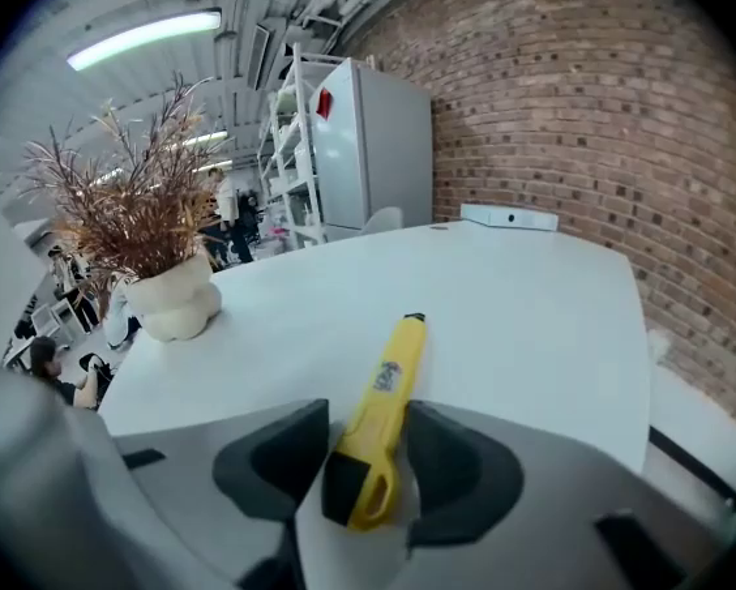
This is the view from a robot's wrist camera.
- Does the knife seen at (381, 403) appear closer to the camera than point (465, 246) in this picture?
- yes
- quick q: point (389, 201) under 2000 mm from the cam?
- yes
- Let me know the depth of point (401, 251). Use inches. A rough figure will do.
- about 16 in
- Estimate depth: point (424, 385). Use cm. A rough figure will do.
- about 13 cm
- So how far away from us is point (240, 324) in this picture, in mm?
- about 214 mm
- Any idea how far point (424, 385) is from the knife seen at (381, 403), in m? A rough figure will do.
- about 0.05 m
